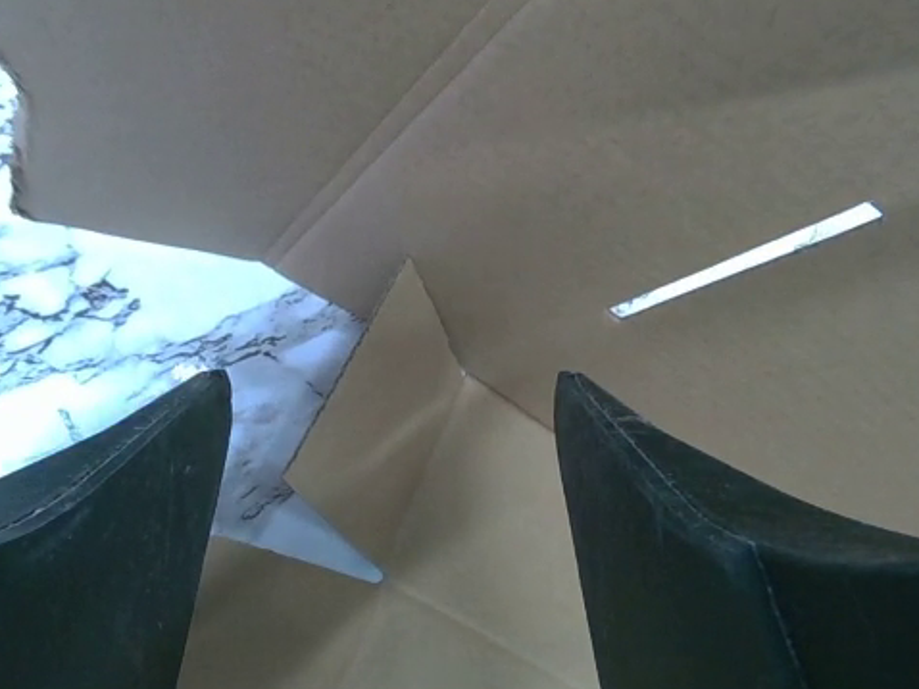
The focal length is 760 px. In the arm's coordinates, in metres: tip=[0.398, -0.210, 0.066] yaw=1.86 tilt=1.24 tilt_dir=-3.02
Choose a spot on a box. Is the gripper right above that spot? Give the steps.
Box: pixel (560, 66)
Going straight down, the gripper lands at: (357, 405)
Offset right in the picture ≈ 0.004 m
Offset up in the picture ≈ 0.041 m
Picture right, in the arm's axes = (cos(yaw), sin(yaw)) = (cos(1.86), sin(1.86)) = (-0.285, 0.958)
Picture up, in the arm's axes = (-sin(yaw), cos(yaw)) = (-0.958, -0.285)
Move = offset right × picture right + offset up × picture up = 0.004 × (-0.285, 0.958) + 0.041 × (-0.958, -0.285) = (-0.040, -0.008) m
New position = tip + move = (0.398, -0.210) + (-0.040, -0.008) = (0.358, -0.218) m
Length of the move = √((-0.040)² + (-0.008)²) = 0.041 m
Lined up (within 0.02 m)? 0.041 ≥ 0.02, so no
